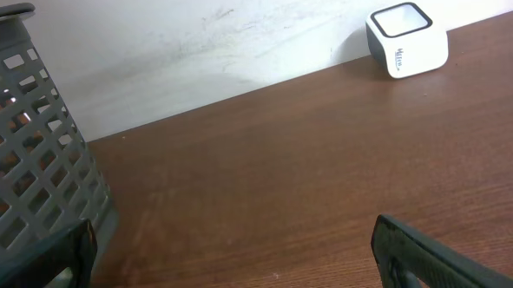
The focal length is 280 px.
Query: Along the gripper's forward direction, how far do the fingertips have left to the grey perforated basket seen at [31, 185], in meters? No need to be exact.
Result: Something like 0.14 m.
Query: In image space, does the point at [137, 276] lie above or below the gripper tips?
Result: The point at [137, 276] appears below the gripper tips in the photo.
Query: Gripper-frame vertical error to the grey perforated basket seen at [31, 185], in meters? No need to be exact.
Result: It's 0.09 m down.
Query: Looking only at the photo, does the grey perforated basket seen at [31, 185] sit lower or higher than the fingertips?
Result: In the photo, the grey perforated basket seen at [31, 185] appears higher than the fingertips.
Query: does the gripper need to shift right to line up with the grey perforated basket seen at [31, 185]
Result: no
